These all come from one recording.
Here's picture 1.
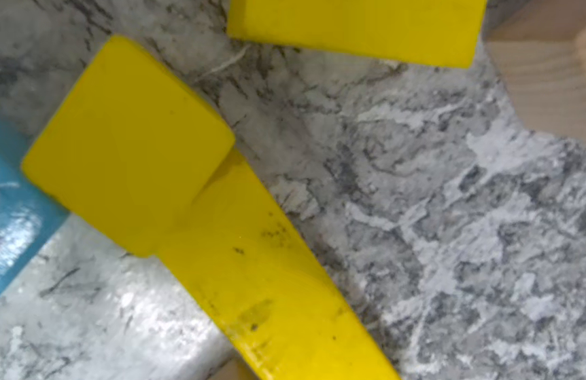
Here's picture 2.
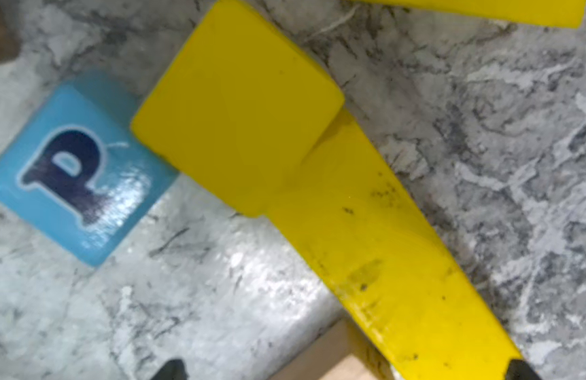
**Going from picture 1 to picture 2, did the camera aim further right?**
no

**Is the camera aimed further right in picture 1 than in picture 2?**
yes

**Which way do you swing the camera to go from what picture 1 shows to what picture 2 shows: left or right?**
left

